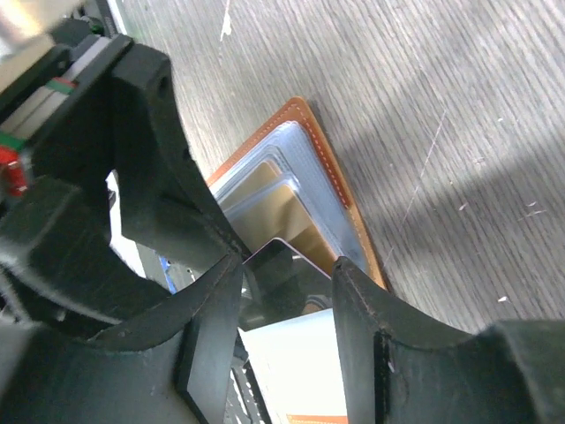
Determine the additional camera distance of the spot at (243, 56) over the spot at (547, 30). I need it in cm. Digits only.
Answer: 10.3
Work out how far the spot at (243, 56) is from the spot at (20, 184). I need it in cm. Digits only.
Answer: 14.6
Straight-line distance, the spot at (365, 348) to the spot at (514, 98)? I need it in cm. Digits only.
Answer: 9.4
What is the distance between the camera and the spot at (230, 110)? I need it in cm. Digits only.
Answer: 22.9
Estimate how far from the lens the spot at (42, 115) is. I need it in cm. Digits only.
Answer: 10.1
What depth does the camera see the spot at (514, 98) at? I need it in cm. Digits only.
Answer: 11.8
